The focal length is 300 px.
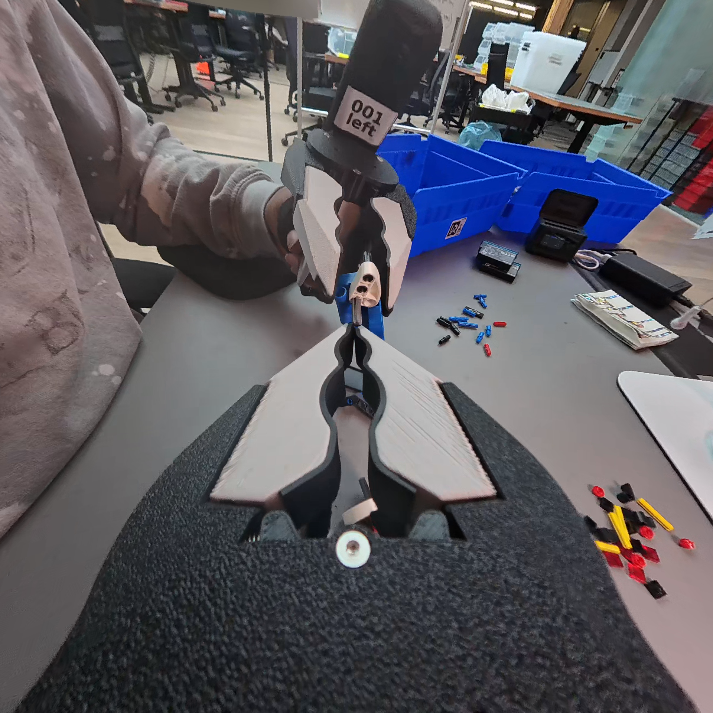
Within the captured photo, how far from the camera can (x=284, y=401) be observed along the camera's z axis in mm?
89

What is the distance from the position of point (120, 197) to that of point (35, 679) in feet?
1.235

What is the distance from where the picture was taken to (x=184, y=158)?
31.6cm

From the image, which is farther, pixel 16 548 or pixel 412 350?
pixel 412 350

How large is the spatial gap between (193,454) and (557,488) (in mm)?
84

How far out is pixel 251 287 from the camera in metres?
0.326

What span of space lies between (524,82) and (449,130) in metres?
1.585

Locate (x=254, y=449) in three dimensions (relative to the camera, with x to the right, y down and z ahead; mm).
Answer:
(-25, 23, 74)

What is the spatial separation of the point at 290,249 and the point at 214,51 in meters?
5.090

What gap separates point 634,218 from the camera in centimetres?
56.4

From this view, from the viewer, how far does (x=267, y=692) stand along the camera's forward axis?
38 millimetres

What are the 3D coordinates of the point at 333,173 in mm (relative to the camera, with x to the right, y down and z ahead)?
(-16, -126, 205)

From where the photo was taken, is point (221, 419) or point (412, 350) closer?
point (221, 419)

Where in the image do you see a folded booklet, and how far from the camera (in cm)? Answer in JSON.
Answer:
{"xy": [625, 320], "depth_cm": 39.1}

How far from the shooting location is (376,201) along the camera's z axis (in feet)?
0.668

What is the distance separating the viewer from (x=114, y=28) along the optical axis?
2310 millimetres

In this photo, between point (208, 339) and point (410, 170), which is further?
point (410, 170)

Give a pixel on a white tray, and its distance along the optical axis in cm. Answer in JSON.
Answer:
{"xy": [675, 416], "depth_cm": 29.4}

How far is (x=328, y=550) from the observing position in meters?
0.051
